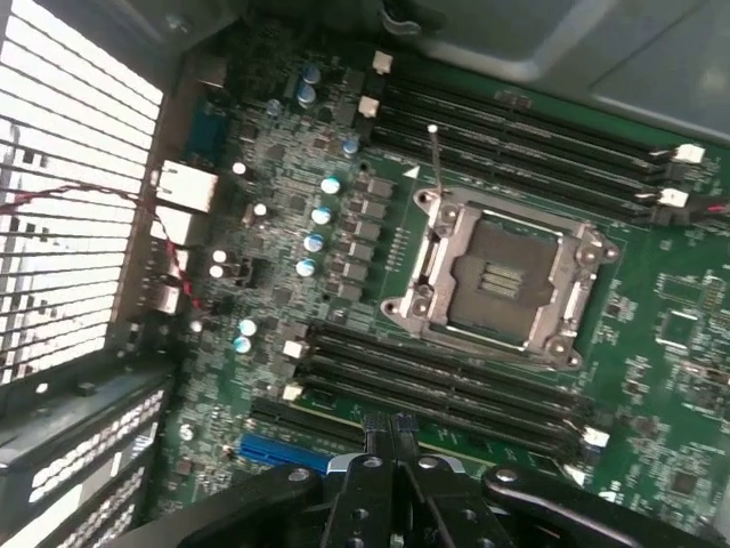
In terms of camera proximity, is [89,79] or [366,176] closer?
[89,79]

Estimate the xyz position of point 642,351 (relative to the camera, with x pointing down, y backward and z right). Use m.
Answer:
(0.036, -0.222, 0.139)

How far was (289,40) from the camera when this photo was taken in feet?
0.710

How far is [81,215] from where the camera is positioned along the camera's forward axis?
0.157 metres

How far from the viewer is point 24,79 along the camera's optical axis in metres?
0.119

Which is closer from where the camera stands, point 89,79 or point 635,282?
point 89,79

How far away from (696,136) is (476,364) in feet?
0.497

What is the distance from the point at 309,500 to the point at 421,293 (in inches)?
5.52

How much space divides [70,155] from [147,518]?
0.195 metres

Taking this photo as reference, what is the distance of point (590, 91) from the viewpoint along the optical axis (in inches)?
7.98

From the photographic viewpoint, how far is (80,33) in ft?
0.434

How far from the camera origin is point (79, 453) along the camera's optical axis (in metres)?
0.159

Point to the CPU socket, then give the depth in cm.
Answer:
[502, 275], 21.9 cm

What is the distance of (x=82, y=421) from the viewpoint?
15.8 cm

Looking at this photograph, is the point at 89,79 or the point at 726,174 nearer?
the point at 89,79

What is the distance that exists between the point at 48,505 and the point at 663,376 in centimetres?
26.8

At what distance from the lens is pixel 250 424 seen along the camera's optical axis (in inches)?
9.15

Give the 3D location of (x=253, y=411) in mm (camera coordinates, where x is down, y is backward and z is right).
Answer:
(66, -223, -55)

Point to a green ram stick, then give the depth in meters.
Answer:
[456, 438], 0.220 meters
